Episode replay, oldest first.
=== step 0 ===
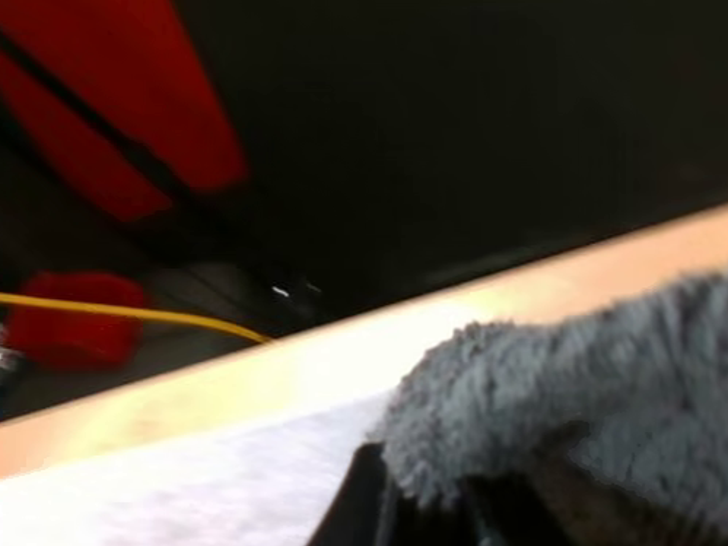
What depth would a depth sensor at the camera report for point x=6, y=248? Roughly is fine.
120 cm
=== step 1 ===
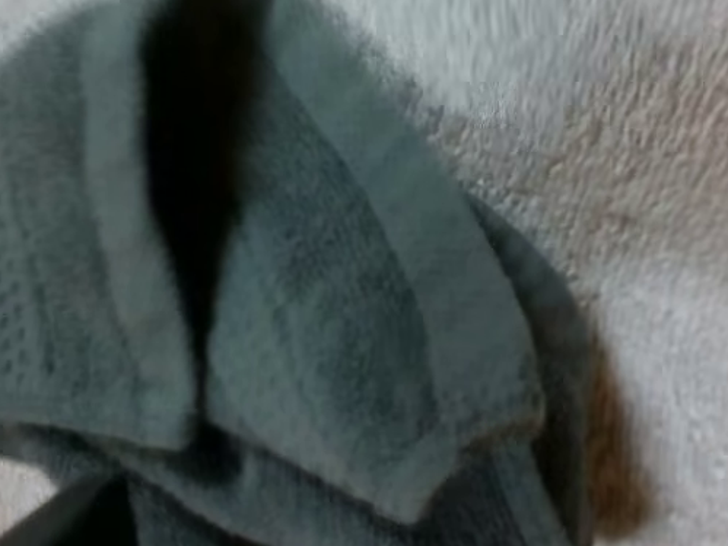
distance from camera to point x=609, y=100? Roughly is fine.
20 cm
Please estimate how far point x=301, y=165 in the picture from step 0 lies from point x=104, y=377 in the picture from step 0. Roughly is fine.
38 cm
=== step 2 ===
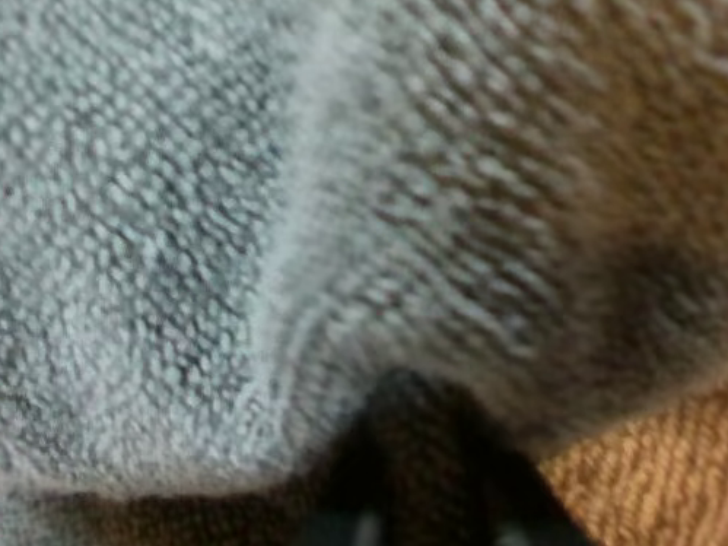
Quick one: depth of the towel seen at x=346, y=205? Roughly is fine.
10 cm
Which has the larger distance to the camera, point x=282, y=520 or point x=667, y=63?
Point x=282, y=520
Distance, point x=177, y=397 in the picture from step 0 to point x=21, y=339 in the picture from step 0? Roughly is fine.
62 cm
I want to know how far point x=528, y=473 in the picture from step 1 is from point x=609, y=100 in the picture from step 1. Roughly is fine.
8 cm
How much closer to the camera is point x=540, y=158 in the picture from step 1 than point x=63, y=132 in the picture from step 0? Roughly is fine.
94 cm
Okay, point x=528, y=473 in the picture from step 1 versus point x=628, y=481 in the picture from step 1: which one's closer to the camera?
Point x=528, y=473 in the picture from step 1
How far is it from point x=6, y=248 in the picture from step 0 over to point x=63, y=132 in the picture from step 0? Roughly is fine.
18 cm
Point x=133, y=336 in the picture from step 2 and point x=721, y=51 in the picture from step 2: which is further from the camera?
Point x=133, y=336 in the picture from step 2
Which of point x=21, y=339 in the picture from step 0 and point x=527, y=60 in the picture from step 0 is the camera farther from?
Point x=21, y=339 in the picture from step 0
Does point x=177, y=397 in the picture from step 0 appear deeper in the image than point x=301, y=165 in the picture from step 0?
No
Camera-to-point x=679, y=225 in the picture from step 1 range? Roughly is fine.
19 cm
